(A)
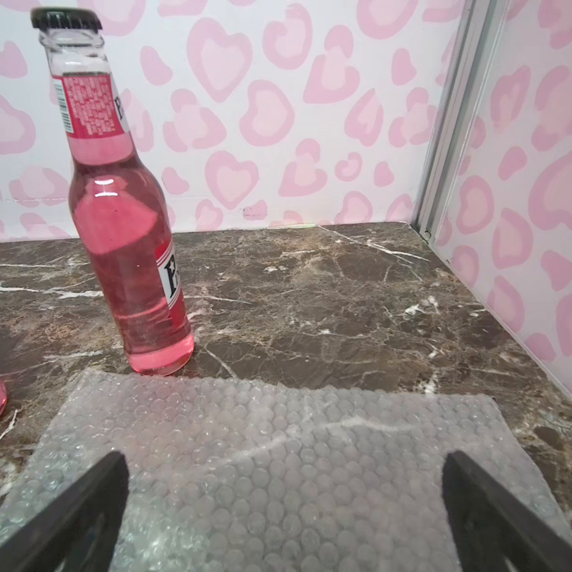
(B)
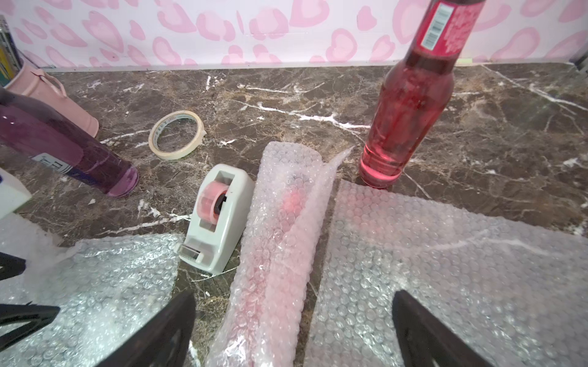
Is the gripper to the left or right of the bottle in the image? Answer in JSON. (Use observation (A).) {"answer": "right"}
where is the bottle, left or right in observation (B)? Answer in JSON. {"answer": "right"}
